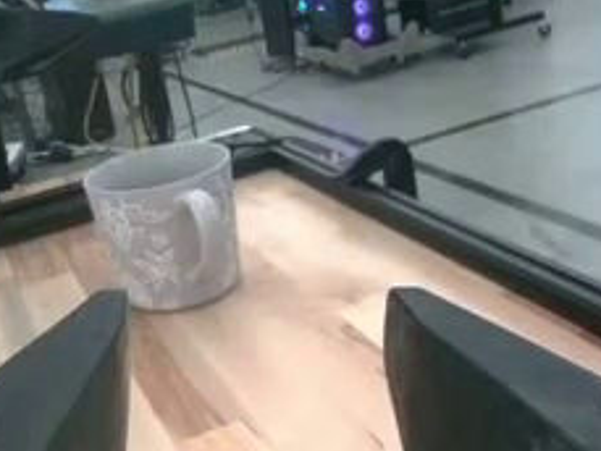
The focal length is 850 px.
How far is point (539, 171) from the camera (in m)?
2.908
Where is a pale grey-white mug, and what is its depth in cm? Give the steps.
Position in the image: (158, 192)
Endpoints: (104, 241), (235, 214)
Apparent span = sqrt((235 - 104)^2 + (241 - 214)^2) = 134 px
Actual span: about 9.0 cm
Depth = focal length * actual span / apparent span = 850 * 9.0 / 134 = 57.1 cm
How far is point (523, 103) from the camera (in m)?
3.600
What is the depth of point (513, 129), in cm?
335.4
